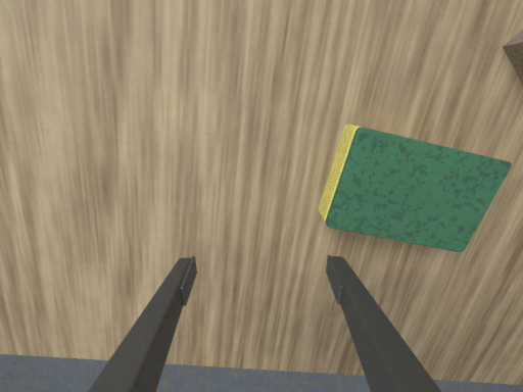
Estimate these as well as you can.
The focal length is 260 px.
Operator: how far sideways is the sponge near x=409, y=189 from the tool tip
Use meters. Just the number. Positive means right.
Robot: 0.096
Operator: Could you say whether the point at x=516, y=259 or the point at x=201, y=333 is closer to the end effector tips?
Robot: point at x=201, y=333
Operator: fingers to the point at x=489, y=45 how far
Use meters. Just the number.
Robot: 0.199
